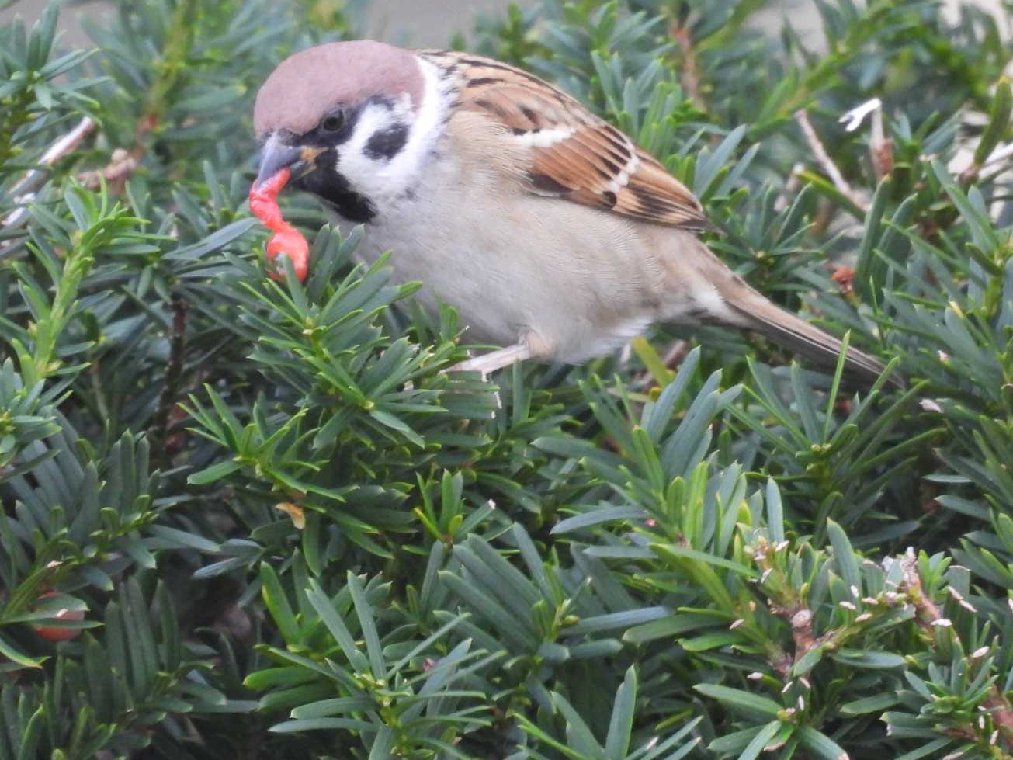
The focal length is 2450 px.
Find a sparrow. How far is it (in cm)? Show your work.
Position in the image: (507, 203)
Edge pixels: (264, 83), (874, 379)
Span in pixels = sqrt((874 - 264)^2 + (379 - 83)^2) = 678 px
Actual span ≈ 12.6 cm
Depth = focal length * actual span / span in pixels = 2450 * 12.6 / 678 = 45.5 cm
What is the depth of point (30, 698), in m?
0.29
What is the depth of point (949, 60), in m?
0.41
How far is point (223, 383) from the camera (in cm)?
33.3
